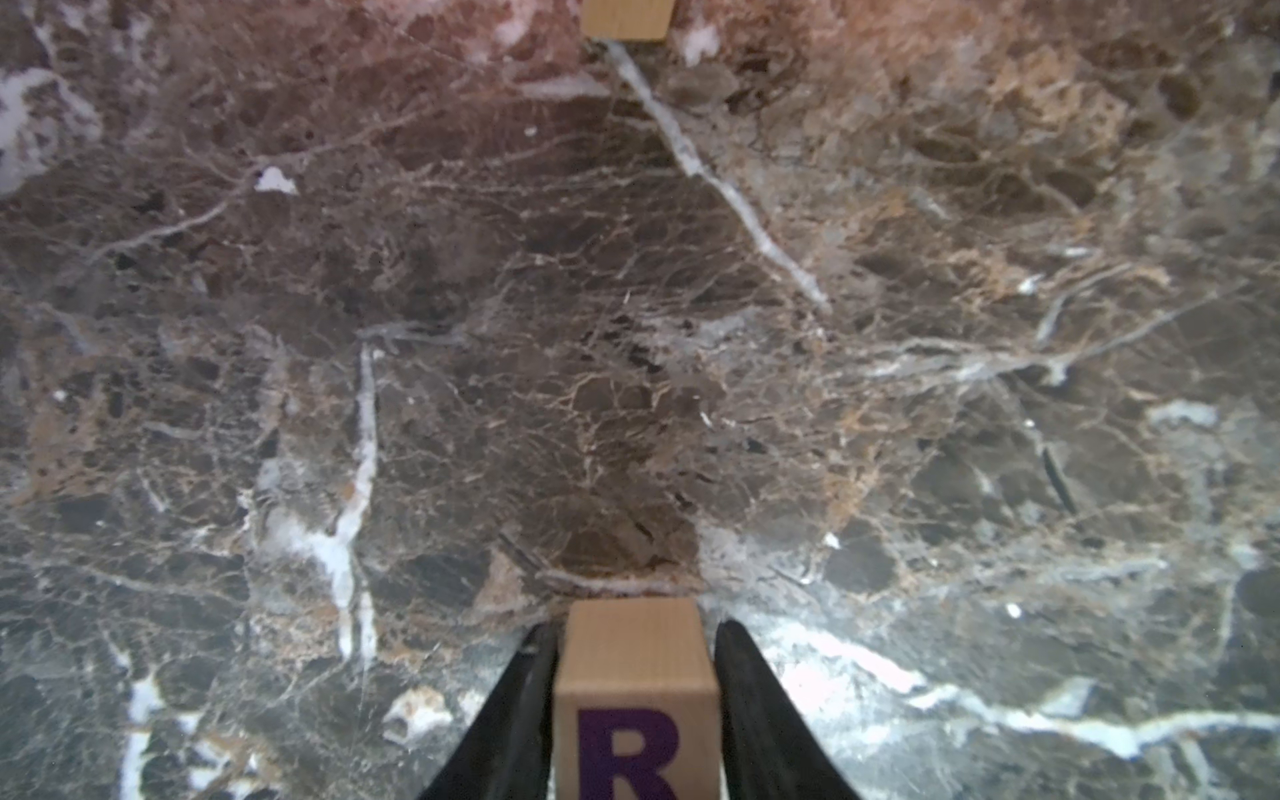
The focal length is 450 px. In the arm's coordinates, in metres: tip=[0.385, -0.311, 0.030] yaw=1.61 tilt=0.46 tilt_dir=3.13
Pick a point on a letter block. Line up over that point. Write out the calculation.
Letter block: pixel (635, 665)
Spot straight below the gripper: (629, 641)
Offset right in the image ≈ 0.001 m
Offset up in the image ≈ 0.005 m (as if seen from straight overhead; perspective puts the point's pixel below the landing spot)
Image right, in the arm's axes = (cos(yaw), sin(yaw)) = (cos(1.61), sin(1.61)) = (-0.039, 0.999)
Image up, in the arm's axes = (-sin(yaw), cos(yaw)) = (-0.999, -0.039)
Move = offset right × image right + offset up × image up = 0.001 × (-0.039, 0.999) + 0.005 × (-0.999, -0.039) = (-0.005, 0.001) m
Goal = tip + move = (0.385, -0.311) + (-0.005, 0.001) = (0.380, -0.310) m
Distance to move = √((-0.005)² + 0.001²) = 0.005 m
Lined up before moving (within 0.02 m)? 0.005 < 0.02, so yes
